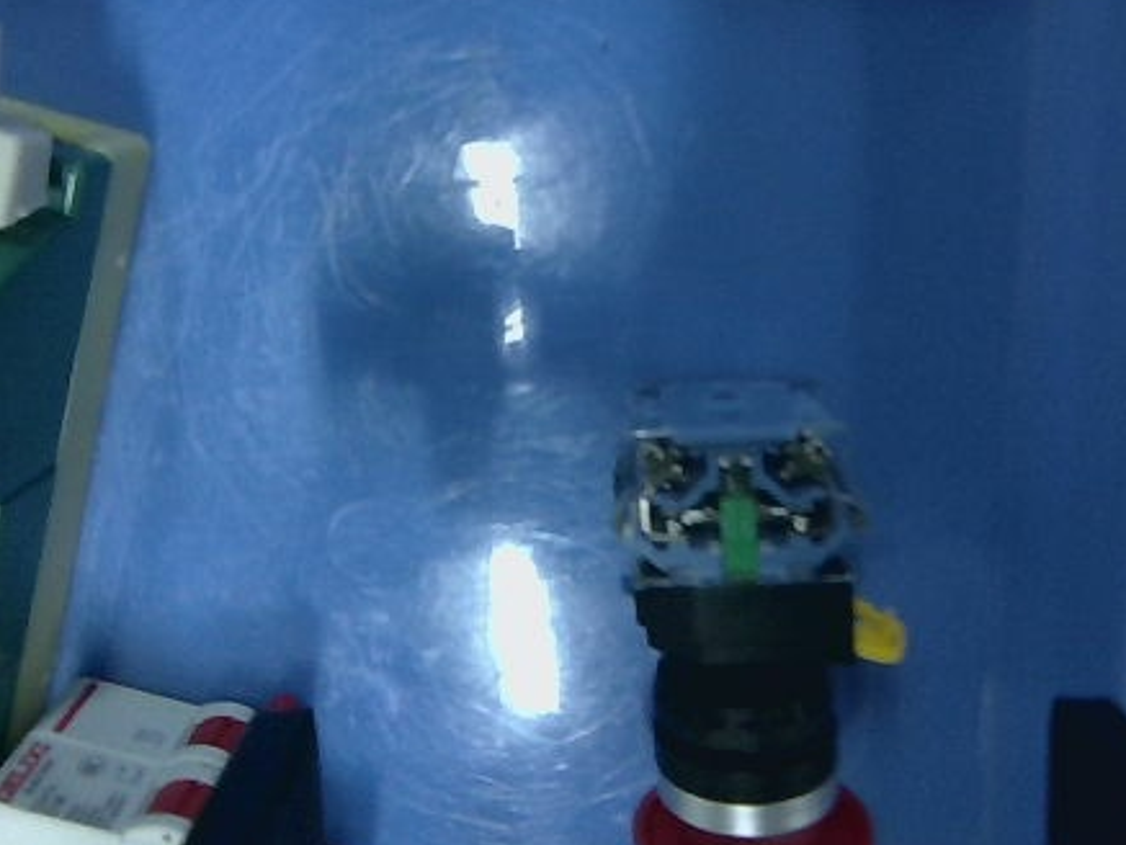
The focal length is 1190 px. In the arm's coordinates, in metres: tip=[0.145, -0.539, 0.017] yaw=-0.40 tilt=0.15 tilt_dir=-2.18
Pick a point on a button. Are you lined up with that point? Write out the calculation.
Button: pixel (691, 838)
Going straight down, the gripper lands at: (673, 728)
Error right in the image: about 0.003 m
Error up in the image: about -0.017 m
Image right, in the arm's axes = (cos(yaw), sin(yaw)) = (cos(-0.40), sin(-0.40)) = (0.921, -0.389)
Image up, in the arm's axes = (-sin(yaw), cos(yaw)) = (0.389, 0.921)
Move = error right * image right + error up * image up = 0.003 * (0.921, -0.389) + (-0.017) * (0.389, 0.921) = (-0.004, -0.017) m
Target = tip + move = (0.145, -0.539) + (-0.004, -0.017) = (0.141, -0.556) m
Distance to move = sqrt((-0.004)^2 + (-0.017)^2) = 0.017 m
Lined up (within 0.02 m)? 0.017 < 0.02, so yes
